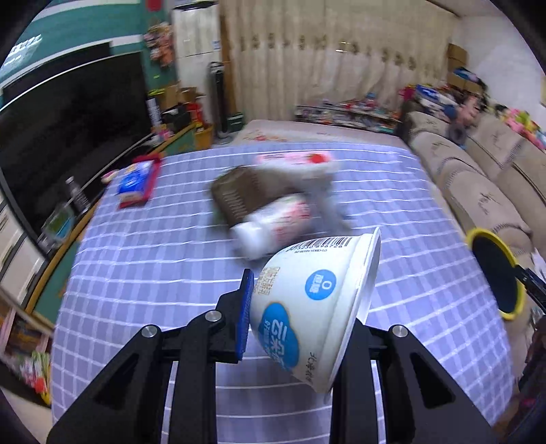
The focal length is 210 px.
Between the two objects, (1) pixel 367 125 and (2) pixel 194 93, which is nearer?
(2) pixel 194 93

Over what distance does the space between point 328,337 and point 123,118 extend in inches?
73.79

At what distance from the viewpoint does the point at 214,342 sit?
68 millimetres

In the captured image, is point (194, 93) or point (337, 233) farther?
point (194, 93)

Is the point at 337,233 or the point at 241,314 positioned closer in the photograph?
the point at 241,314

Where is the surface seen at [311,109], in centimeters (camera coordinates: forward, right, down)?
(224.0, 48.8, -139.5)

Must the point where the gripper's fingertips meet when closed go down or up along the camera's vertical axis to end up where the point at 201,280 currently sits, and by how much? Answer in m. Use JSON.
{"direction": "down", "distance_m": 0.023}

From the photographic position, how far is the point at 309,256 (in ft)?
0.27

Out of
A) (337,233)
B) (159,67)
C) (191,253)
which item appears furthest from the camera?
(159,67)

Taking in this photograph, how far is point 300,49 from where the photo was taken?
6.107ft

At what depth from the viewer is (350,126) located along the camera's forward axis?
2.09m

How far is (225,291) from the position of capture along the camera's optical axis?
19.9 centimetres

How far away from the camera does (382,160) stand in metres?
0.36

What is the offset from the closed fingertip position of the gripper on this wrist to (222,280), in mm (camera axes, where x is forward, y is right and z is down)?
(78, -50, 22)

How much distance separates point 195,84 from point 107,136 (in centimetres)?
119.3

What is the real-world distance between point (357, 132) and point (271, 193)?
220.3 centimetres

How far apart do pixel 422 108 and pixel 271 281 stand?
2.47m

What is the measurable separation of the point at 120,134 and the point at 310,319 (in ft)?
6.03

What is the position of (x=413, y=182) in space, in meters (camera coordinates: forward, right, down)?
(0.327, 0.269, -0.082)

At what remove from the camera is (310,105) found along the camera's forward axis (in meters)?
2.32

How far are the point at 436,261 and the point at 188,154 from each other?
1.470 ft

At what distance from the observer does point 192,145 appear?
1.85 meters

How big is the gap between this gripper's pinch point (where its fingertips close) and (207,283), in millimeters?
102

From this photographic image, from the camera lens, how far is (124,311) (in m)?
0.17

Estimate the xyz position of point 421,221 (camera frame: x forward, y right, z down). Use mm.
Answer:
(258, 227, -6)

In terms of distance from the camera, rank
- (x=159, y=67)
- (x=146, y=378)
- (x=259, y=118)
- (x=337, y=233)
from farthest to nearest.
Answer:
(x=259, y=118)
(x=159, y=67)
(x=337, y=233)
(x=146, y=378)

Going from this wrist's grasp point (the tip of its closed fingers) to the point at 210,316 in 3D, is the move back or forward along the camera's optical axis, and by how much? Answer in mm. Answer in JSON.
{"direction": "back", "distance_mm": 52}
